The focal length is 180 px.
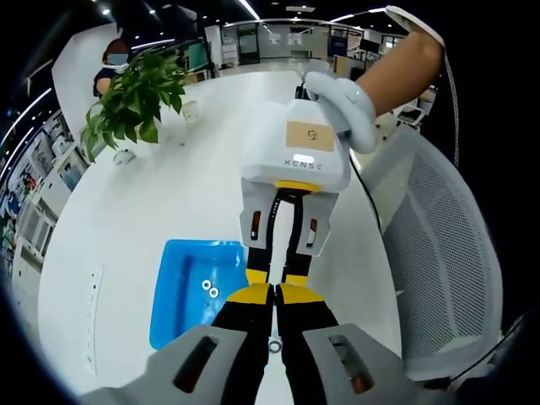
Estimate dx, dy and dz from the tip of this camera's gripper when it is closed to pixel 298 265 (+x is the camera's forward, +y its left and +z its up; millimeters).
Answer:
(41, -19, 1)

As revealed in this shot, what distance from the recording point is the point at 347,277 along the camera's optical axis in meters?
0.235

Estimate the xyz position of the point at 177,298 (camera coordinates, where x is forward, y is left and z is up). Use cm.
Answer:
(21.4, 14.6, -14.5)

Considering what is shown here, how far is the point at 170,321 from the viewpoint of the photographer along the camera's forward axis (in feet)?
0.593

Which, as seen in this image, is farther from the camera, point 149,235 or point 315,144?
point 149,235

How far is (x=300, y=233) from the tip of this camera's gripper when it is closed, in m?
0.054

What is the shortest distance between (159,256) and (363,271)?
13.68 inches

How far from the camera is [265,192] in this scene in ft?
0.498

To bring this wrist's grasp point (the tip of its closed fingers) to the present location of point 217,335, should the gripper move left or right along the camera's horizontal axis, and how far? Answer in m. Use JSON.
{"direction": "left", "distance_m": 0.025}

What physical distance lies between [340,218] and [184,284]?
286 mm

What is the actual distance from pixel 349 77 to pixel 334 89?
528.7 centimetres

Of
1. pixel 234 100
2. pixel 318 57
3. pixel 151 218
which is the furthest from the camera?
pixel 318 57

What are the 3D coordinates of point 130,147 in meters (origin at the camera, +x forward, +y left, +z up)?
(0.454, 0.505, 0.197)

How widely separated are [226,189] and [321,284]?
0.254 meters

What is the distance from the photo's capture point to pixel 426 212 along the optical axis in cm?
22.6

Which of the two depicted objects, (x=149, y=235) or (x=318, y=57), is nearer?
(x=149, y=235)

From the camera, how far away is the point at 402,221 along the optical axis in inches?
11.03

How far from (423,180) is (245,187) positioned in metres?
0.303

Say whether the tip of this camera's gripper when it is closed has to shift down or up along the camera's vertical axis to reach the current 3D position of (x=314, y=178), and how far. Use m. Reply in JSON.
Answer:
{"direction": "up", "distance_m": 0.071}

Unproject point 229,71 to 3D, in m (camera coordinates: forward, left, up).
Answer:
(3.943, 1.275, 3.754)

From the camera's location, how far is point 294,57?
439.7cm

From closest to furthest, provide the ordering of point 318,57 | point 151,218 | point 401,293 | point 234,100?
point 401,293 → point 151,218 → point 234,100 → point 318,57

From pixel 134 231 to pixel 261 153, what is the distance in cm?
37.6

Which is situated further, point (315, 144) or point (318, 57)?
point (318, 57)

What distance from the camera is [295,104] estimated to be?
9.0 cm

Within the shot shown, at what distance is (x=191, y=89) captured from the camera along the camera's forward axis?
1059 millimetres

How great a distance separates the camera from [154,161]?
454mm
